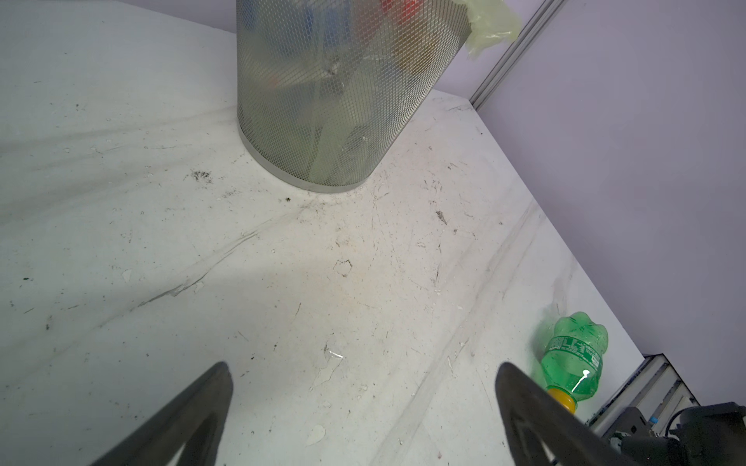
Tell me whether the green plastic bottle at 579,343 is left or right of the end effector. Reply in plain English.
Compared with the jaws, the green plastic bottle at 579,343 is off to the right.
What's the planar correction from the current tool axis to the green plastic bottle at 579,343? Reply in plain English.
In the gripper frame, pointing the fingers straight at the green plastic bottle at 579,343 calls for a shift of 29 centimetres right and 20 centimetres down.
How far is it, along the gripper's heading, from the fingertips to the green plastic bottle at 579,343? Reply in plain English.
The forward distance from the fingertips along the gripper's axis to the green plastic bottle at 579,343 is 18 centimetres.
